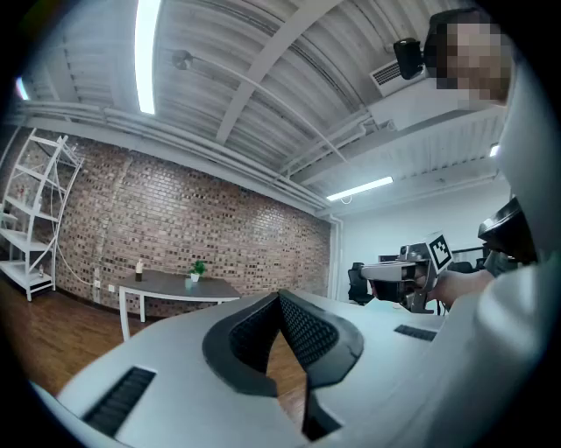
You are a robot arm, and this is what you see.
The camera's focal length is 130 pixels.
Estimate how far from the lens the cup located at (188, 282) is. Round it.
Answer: approximately 113 cm
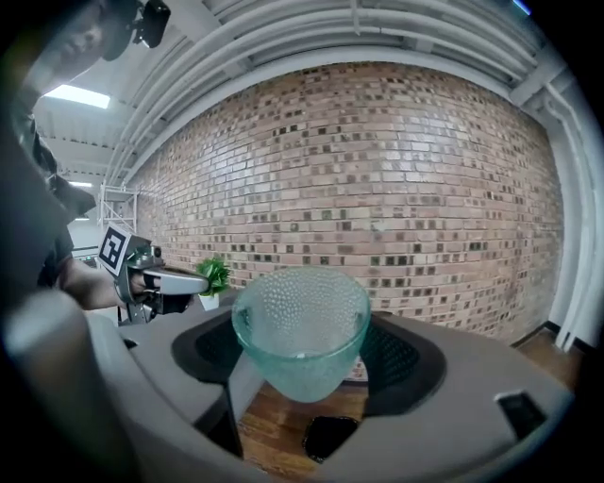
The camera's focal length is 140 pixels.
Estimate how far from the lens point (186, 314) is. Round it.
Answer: approximately 55 cm
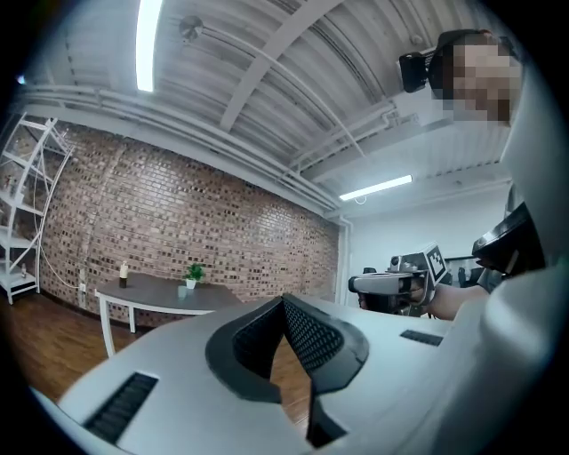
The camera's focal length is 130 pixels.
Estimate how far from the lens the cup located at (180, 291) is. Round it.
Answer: approximately 89 cm
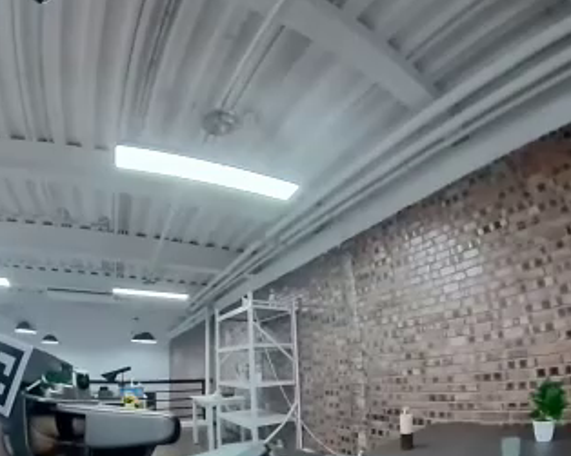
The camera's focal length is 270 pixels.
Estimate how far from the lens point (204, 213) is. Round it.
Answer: approximately 320 cm
